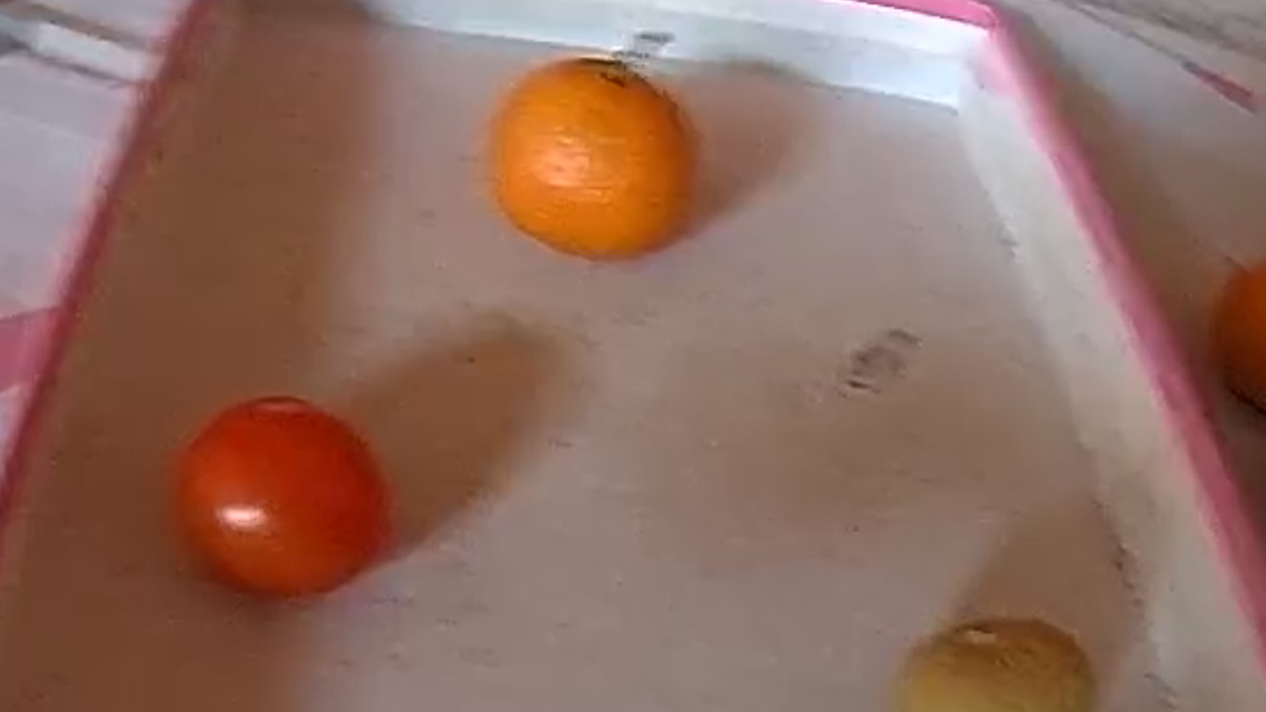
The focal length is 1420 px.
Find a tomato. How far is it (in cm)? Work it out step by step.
Pixel: (278, 493)
Edge pixels: (174, 499), (393, 499)
Size in pixels = 393 - 174 = 219 px
Physical size ≈ 3.1 cm
Depth = focal length · physical size / size in pixels = 1420 · 3.1 / 219 = 20.1 cm
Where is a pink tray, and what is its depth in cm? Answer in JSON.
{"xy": [35, 433], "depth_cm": 19.1}
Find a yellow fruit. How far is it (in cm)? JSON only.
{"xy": [994, 699], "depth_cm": 19.1}
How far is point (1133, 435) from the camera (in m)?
0.244
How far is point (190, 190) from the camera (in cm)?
26.3
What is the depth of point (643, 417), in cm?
24.5
